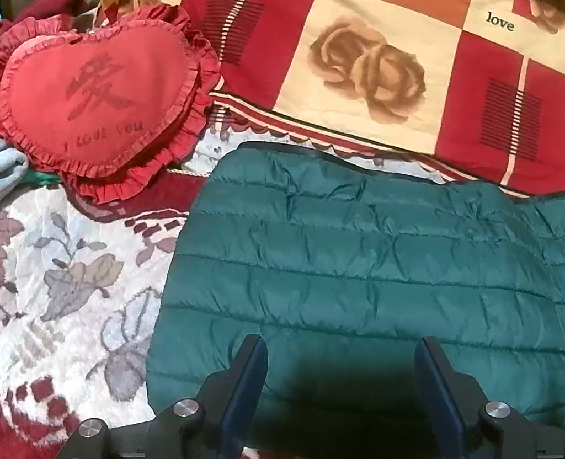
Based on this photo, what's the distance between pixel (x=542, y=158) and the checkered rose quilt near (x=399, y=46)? 32 centimetres
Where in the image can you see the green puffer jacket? (x=399, y=300)
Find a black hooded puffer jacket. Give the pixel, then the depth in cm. I don't see a black hooded puffer jacket.
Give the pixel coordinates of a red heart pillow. (x=90, y=96)
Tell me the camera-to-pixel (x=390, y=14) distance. 49 centimetres
